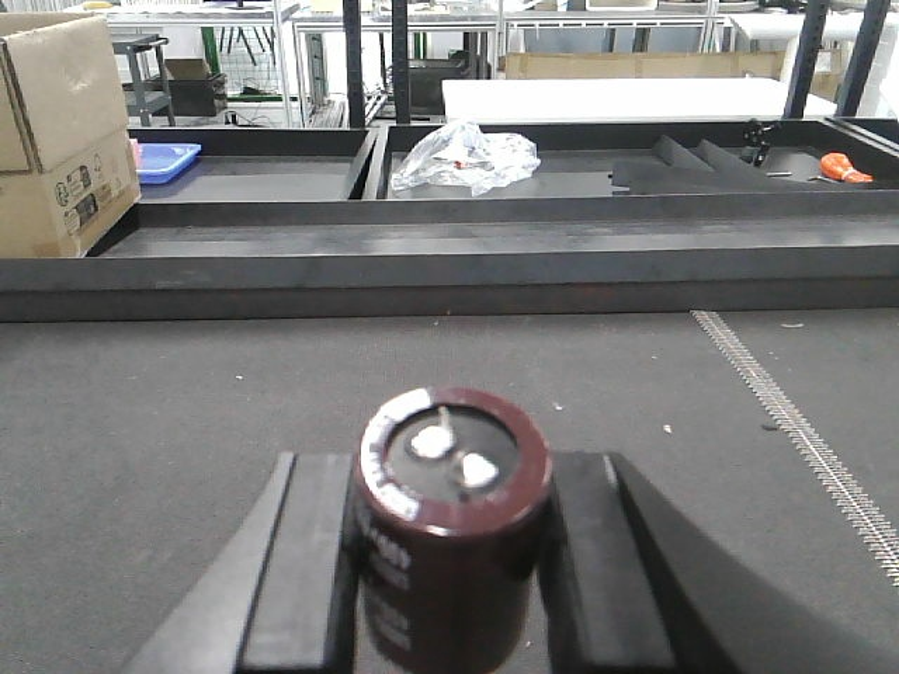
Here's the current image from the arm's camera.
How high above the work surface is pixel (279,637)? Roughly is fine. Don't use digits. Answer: thirty-two centimetres
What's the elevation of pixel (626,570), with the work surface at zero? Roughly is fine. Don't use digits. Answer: thirty-one centimetres
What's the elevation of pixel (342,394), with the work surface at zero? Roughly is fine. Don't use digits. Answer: zero centimetres
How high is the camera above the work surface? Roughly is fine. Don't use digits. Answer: thirty-nine centimetres
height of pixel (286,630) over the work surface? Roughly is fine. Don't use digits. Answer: thirty-two centimetres
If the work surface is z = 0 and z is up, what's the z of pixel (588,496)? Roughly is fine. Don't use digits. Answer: thirty-one centimetres
